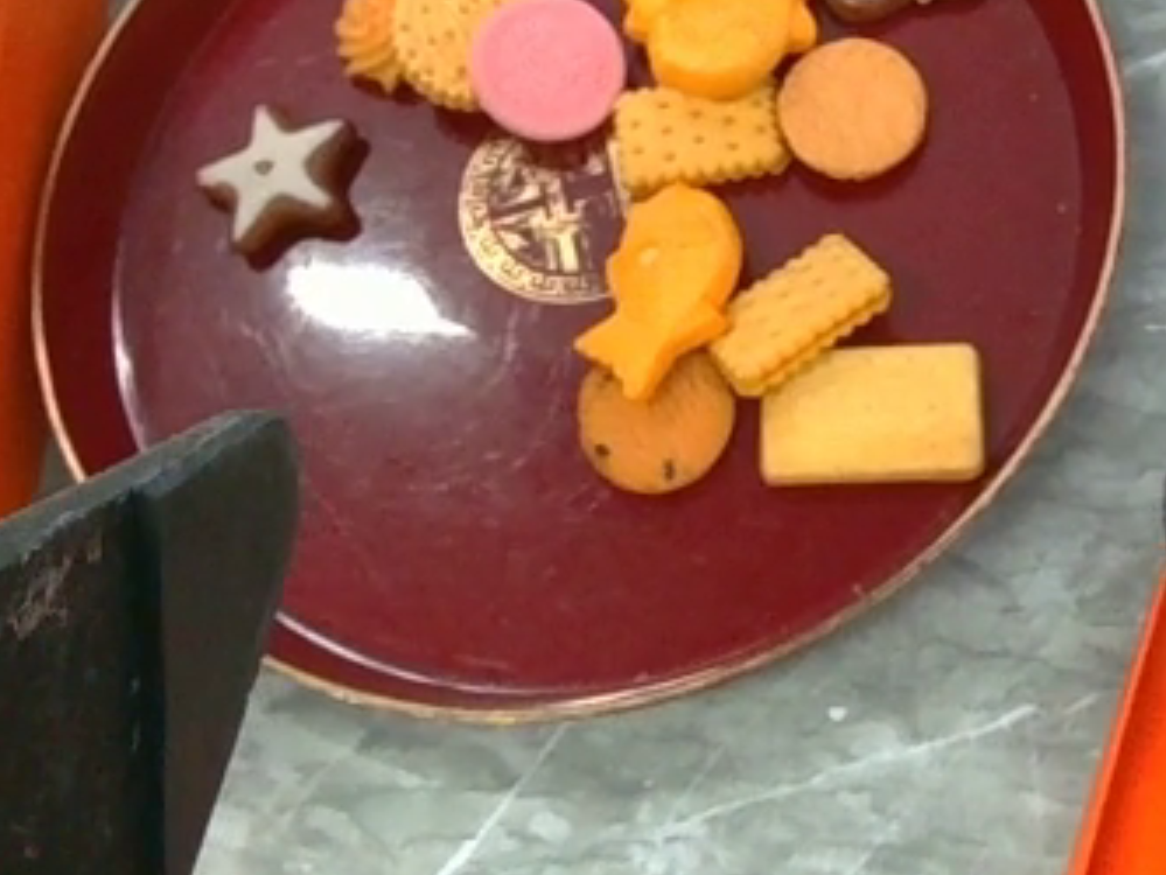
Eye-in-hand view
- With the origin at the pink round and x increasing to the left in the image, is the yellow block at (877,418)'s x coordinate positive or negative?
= negative
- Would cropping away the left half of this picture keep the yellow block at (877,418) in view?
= yes
